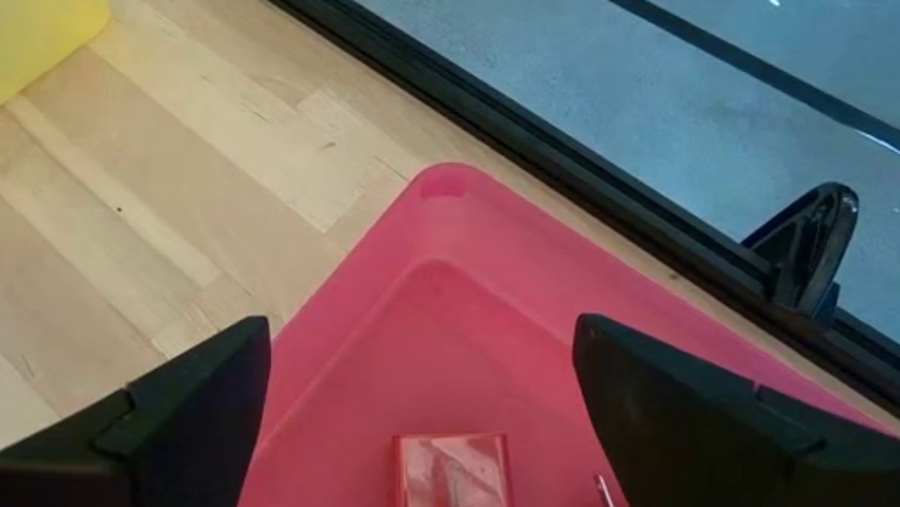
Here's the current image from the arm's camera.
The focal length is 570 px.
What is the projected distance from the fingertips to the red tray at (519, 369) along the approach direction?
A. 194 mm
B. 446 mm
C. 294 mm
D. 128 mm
D

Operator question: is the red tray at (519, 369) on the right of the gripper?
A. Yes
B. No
A

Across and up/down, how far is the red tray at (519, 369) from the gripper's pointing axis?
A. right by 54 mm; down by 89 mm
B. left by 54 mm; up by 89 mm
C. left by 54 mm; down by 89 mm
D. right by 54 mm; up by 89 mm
A

